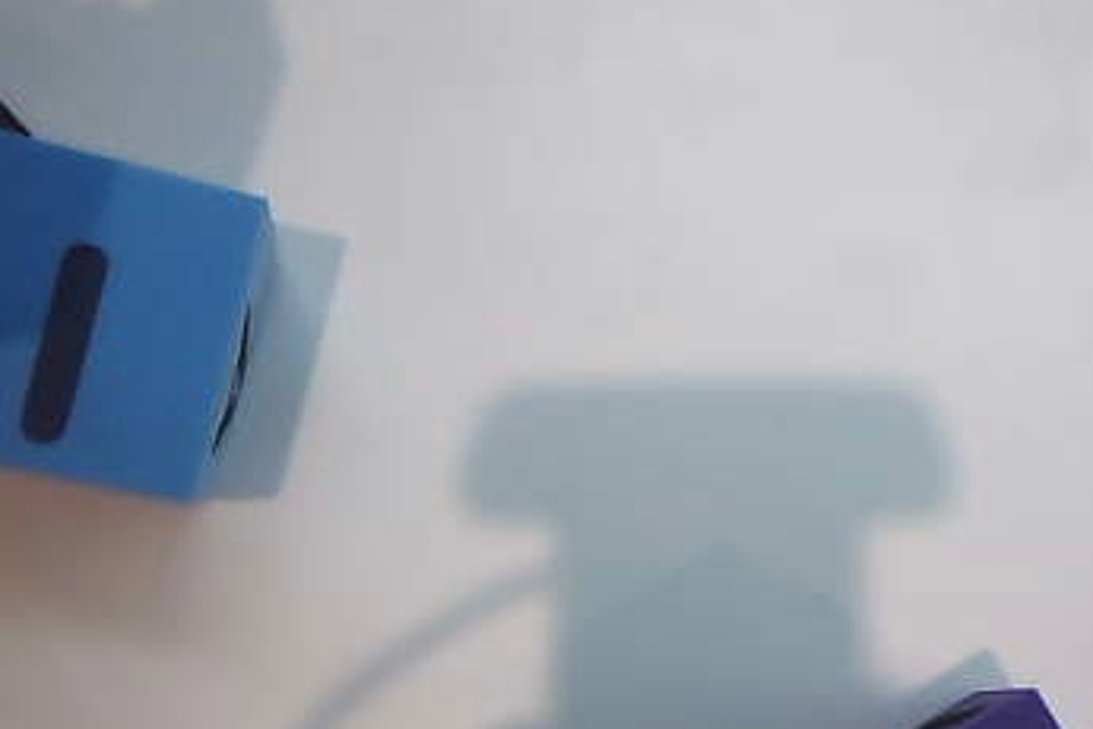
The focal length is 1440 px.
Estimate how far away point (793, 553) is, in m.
0.268
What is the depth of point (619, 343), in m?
0.276
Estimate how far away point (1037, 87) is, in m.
0.284
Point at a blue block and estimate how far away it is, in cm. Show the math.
Pixel: (68, 296)
Endpoints: (26, 468), (106, 159)
Apparent size = √((106 − 26)² + (468 − 159)²) = 319 px
True size ≈ 4.9 cm
Distance from the camera = focal length × true size / apparent size = 1440 × 4.9 / 319 = 22.1 cm
